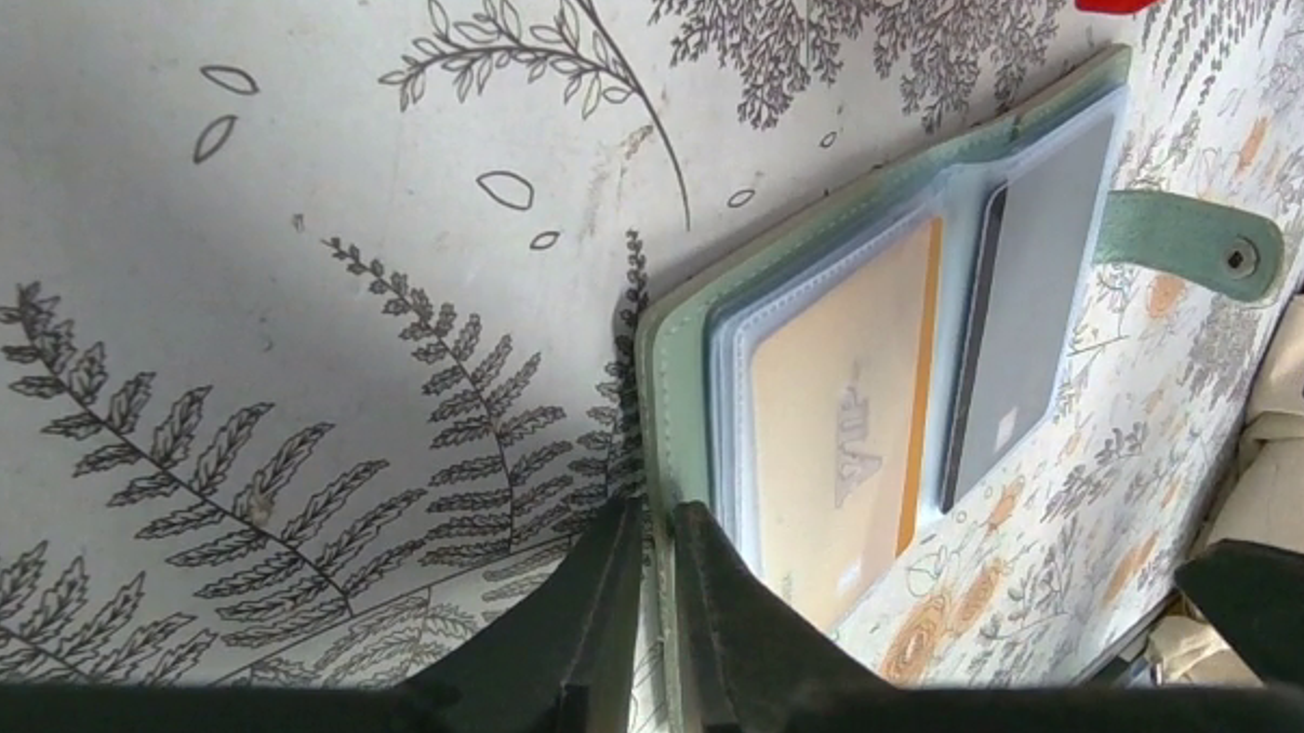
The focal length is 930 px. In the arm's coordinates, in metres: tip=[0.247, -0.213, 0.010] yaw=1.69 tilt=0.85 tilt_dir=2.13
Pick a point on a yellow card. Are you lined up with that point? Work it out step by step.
Yellow card: pixel (840, 366)
Spot straight below the gripper: (657, 513)
Error right in the image ≈ 0.038 m
Error up in the image ≈ 0.015 m
Image right, in the arm's axes = (cos(yaw), sin(yaw)) = (cos(1.69), sin(1.69)) = (-0.119, 0.993)
Image up, in the arm's axes = (-sin(yaw), cos(yaw)) = (-0.993, -0.119)
Move = error right · image right + error up · image up = 0.038 · (-0.119, 0.993) + 0.015 · (-0.993, -0.119) = (-0.019, 0.036) m
New position = tip + move = (0.247, -0.213) + (-0.019, 0.036) = (0.228, -0.177) m
Distance to move = √((-0.019)² + 0.036²) = 0.041 m
Lined up (within 0.02 m)? 0.041 ≥ 0.02, so no
